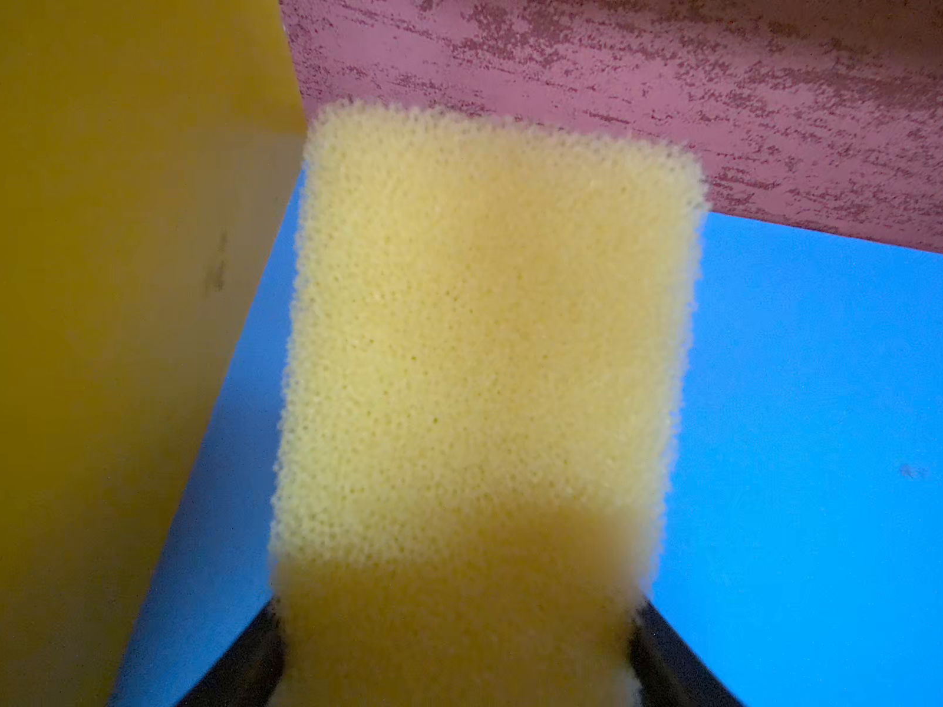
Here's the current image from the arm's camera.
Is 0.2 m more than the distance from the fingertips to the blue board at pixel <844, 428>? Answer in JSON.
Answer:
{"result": true}
